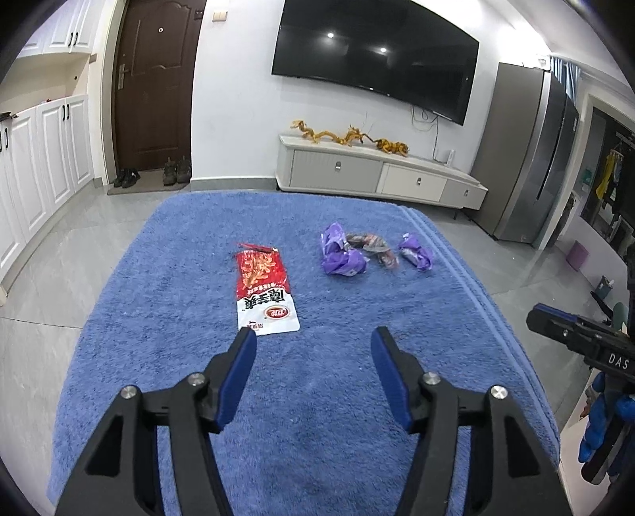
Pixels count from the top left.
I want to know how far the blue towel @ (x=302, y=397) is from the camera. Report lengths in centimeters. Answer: About 19.2 centimeters
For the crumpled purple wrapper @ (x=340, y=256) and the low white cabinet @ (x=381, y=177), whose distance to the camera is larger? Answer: The low white cabinet
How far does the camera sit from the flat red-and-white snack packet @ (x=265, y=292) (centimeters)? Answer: About 27.5 centimeters
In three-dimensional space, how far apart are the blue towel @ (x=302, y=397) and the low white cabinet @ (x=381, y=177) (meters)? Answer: About 1.542 meters
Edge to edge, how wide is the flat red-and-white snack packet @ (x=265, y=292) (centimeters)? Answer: About 6.4 centimeters
